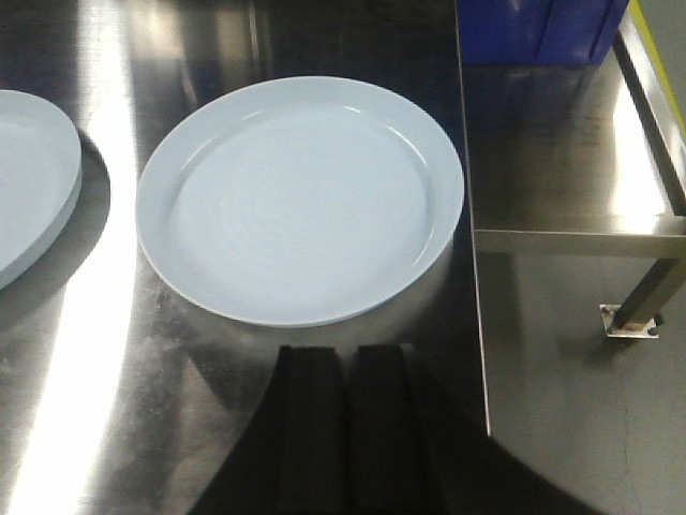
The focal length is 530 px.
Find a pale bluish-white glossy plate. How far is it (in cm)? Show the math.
Pixel: (303, 197)
Edges: (138, 219), (464, 183)
Size in the image = sqrt((464 - 138)**2 + (219 - 183)**2) = 328 px
True size ~ 18.4 cm
Distance from the camera = focal length * true size / size in the image = 530 * 18.4 / 328 = 29.7 cm
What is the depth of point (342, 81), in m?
0.359
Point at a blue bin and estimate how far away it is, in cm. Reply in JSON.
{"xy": [501, 31], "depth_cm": 104.5}
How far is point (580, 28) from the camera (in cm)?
103.0
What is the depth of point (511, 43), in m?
1.067
